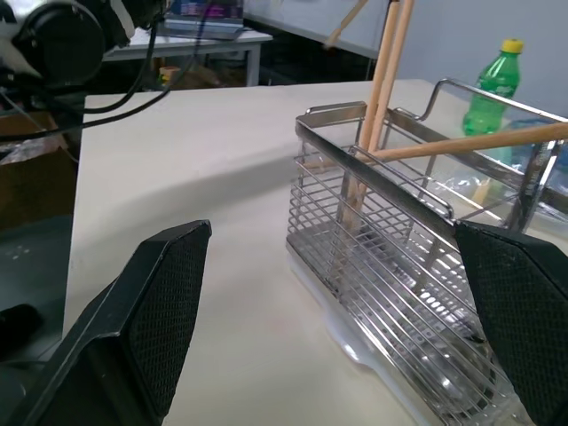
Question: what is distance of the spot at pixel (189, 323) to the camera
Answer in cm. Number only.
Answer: 8.2

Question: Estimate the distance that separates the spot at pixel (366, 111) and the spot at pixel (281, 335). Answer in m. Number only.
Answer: 0.189

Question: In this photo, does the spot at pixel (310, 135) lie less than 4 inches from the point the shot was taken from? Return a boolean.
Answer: False

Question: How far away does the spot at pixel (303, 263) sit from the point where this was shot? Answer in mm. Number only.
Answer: 303

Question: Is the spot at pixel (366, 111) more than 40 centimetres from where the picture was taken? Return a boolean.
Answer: False

